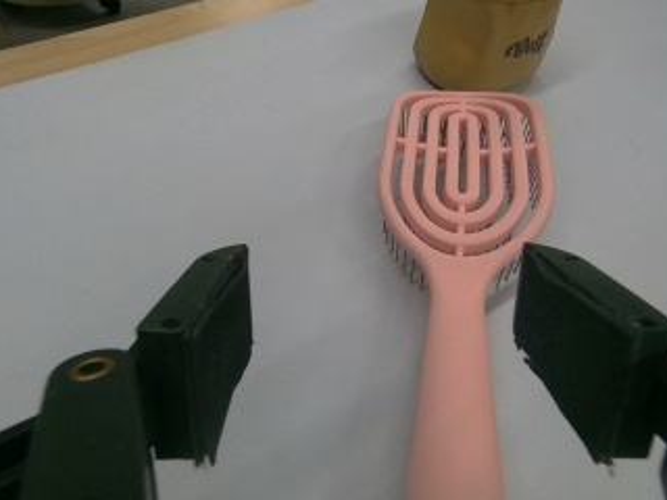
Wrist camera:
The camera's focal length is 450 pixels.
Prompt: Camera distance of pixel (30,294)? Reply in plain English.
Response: Measured from the camera, pixel (30,294) is 19.7 centimeters away.

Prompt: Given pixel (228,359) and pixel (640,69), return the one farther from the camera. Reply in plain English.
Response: Between pixel (228,359) and pixel (640,69), the greater distance from the camera belongs to pixel (640,69).

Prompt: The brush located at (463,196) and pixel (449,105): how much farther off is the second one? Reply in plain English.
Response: How much farther pixel (449,105) is than the brush located at (463,196) from the camera: 4.1 centimeters.

